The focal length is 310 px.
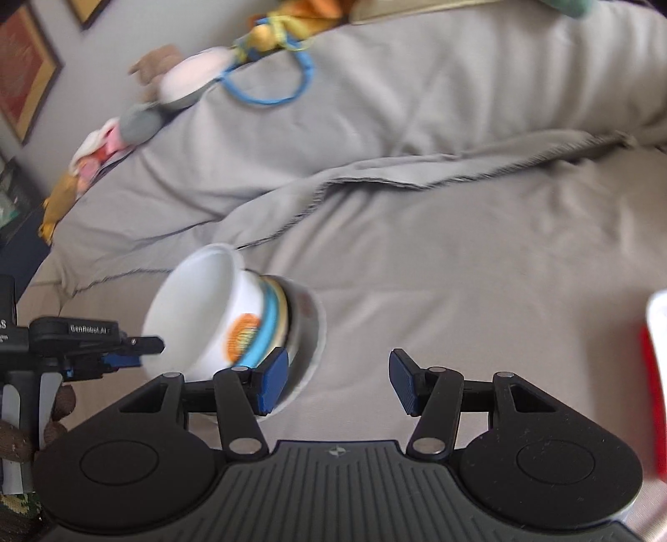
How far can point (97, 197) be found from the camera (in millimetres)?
755

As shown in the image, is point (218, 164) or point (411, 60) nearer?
point (411, 60)

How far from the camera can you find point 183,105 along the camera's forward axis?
49.6 cm

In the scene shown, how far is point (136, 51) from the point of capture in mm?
570

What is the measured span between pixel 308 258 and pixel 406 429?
0.275 metres

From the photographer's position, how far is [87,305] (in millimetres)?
799

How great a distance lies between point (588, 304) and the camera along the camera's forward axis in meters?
0.226

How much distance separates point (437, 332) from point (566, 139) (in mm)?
383

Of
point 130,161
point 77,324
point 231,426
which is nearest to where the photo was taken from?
point 231,426

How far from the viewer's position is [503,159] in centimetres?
40.7

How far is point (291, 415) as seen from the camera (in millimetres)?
292

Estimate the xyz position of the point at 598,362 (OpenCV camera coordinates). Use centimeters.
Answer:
(22.4, 6.9, 19.1)

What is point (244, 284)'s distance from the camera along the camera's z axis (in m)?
0.254

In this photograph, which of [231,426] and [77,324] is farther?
[77,324]

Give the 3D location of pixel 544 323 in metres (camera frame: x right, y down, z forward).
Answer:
(0.189, 0.038, 0.238)

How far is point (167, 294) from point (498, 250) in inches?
14.39

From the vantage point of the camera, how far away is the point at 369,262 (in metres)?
0.384

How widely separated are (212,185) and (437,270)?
492mm

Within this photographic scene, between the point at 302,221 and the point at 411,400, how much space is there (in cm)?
43.2

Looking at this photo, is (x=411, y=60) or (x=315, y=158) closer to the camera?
(x=411, y=60)

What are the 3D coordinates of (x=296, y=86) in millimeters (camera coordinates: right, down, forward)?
(-70, -332, 448)

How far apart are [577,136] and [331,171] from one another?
1.453 ft

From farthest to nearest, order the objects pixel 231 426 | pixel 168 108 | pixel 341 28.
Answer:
pixel 168 108
pixel 341 28
pixel 231 426
